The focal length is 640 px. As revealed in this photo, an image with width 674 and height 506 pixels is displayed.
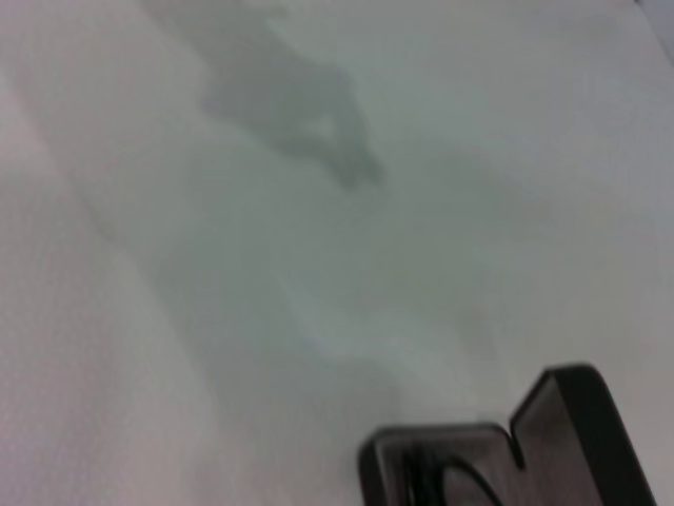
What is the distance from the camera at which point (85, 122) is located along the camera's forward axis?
0.286m

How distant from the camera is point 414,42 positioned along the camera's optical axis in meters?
0.447

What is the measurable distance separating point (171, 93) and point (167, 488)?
7.44 inches

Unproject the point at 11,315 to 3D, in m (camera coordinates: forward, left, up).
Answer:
(0.229, 0.118, -0.021)

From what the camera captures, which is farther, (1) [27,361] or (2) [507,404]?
(2) [507,404]

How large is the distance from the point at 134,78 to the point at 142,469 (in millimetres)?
187

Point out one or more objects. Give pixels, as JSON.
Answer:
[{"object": "open case", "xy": [495, 464]}]

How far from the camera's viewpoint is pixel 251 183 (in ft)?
1.018

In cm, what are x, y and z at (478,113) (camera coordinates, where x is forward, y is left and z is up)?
(43.5, -9.1, 9.7)

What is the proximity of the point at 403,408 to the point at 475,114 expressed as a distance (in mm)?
233

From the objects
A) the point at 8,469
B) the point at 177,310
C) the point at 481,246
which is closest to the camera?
the point at 8,469

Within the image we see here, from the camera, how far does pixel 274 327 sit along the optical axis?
27.3 centimetres

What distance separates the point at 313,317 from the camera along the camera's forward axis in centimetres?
28.5

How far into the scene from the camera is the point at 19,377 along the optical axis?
21.9 cm

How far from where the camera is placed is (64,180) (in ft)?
0.873

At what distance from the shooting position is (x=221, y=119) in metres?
0.324

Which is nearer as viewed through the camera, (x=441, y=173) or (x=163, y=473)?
(x=163, y=473)

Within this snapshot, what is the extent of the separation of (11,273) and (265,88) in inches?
6.73
